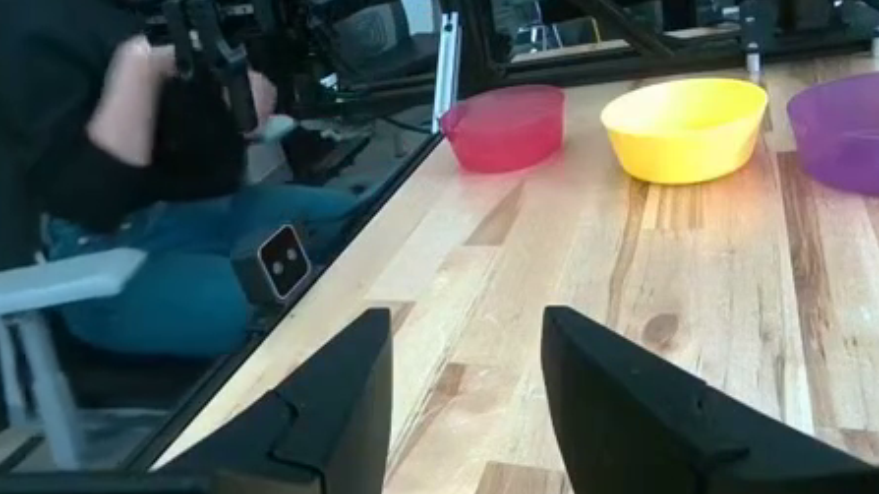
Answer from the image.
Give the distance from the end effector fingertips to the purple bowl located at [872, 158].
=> 39.8 cm
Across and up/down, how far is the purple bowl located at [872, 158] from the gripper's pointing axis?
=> right 27.2 cm, down 4.4 cm
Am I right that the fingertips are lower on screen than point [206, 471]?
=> no
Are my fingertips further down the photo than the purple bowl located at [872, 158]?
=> yes
